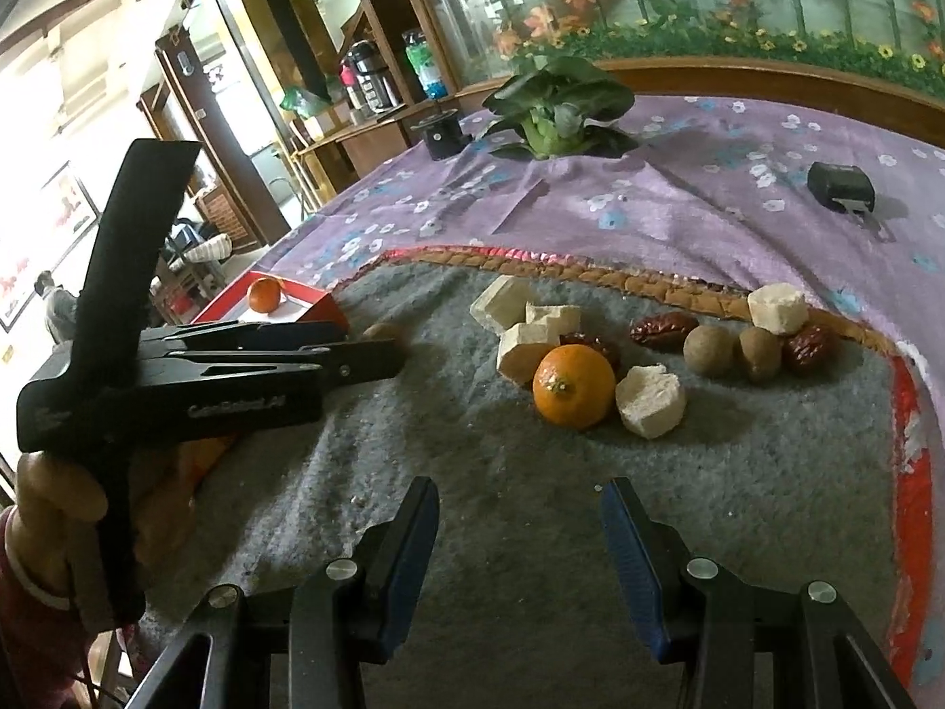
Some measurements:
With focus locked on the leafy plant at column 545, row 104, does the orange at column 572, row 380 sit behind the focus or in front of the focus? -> in front of the focus
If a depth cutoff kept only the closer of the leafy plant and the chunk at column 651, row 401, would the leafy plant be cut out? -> yes
